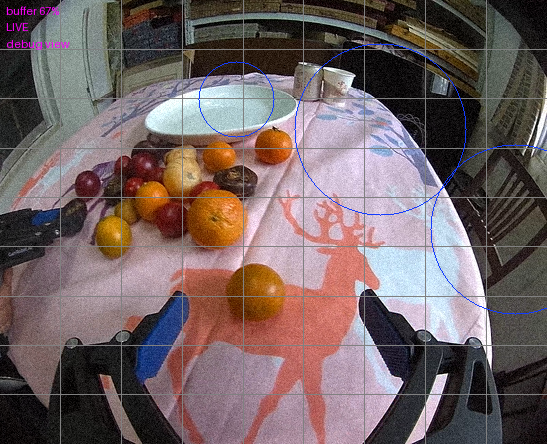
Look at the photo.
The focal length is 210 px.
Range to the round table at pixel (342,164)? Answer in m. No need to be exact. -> 0.24
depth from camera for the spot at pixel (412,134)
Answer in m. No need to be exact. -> 0.95
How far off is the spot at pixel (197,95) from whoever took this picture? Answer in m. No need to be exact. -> 0.35
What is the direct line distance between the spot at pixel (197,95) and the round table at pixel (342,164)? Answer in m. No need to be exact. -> 0.34
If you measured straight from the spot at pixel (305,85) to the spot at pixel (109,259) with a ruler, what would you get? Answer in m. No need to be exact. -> 0.47
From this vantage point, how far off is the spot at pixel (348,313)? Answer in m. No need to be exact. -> 0.14
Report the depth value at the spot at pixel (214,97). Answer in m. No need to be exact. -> 0.36
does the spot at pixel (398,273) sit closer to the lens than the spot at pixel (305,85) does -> yes
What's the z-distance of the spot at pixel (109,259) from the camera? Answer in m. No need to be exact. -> 0.15
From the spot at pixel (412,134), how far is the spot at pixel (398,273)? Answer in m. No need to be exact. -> 1.23
